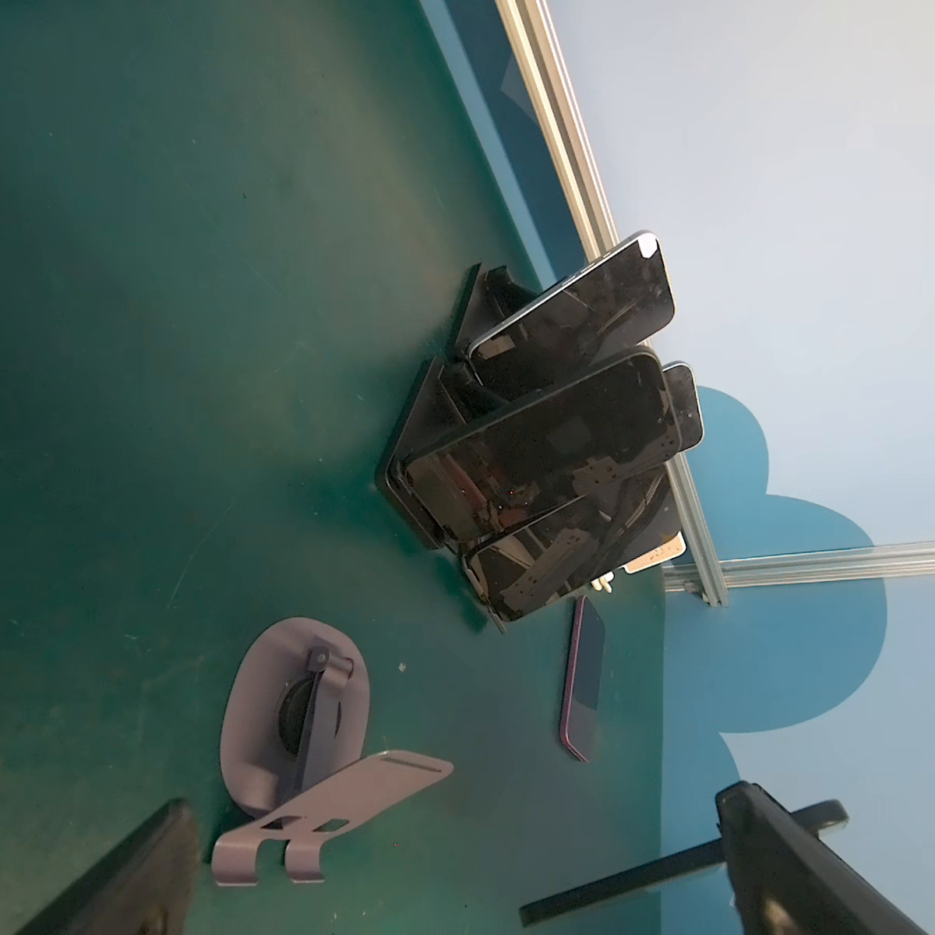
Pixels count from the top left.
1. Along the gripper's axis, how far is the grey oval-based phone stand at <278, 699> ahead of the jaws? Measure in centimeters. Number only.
10.9
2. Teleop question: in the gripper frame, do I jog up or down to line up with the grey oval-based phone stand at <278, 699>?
down
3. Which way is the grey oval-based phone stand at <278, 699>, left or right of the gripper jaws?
left
